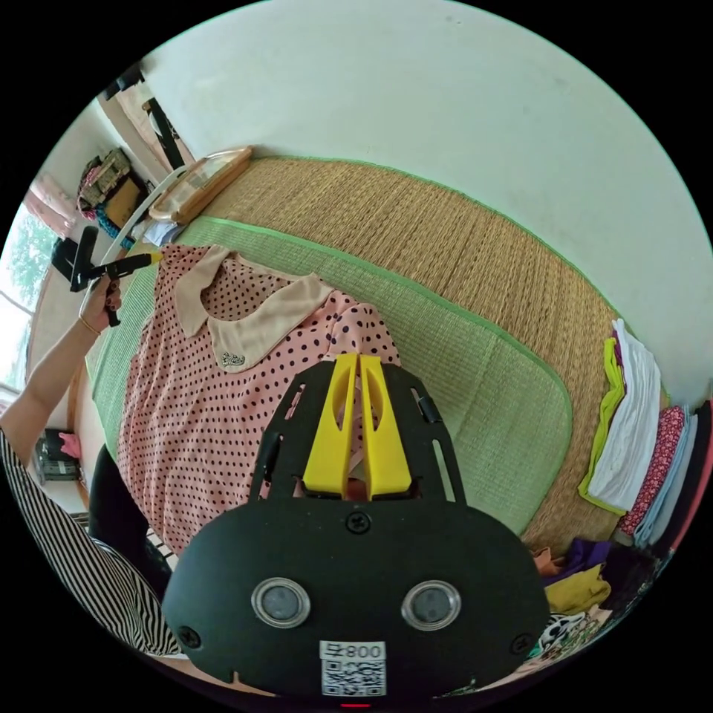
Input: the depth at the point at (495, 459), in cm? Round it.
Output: About 22 cm.
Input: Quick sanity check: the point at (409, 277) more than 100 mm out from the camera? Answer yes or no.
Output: Yes.
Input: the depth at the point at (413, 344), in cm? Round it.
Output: About 26 cm.
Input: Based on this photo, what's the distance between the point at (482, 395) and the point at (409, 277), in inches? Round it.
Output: About 8 in.
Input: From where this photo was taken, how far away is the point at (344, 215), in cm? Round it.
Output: About 32 cm.
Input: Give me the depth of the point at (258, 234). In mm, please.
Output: About 339 mm.
